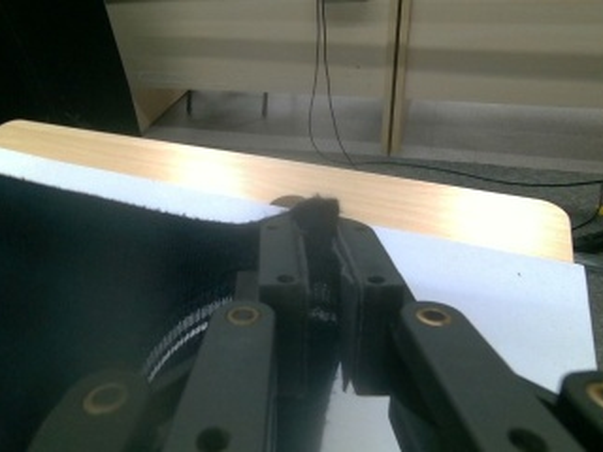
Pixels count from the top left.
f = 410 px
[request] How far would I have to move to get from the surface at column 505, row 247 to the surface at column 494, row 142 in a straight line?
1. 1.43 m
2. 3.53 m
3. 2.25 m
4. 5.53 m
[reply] 1
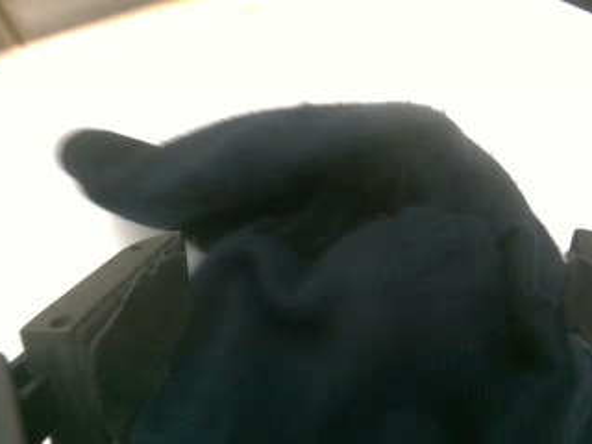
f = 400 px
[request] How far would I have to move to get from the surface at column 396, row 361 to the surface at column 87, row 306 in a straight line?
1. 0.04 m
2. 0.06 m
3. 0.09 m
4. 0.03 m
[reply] 3
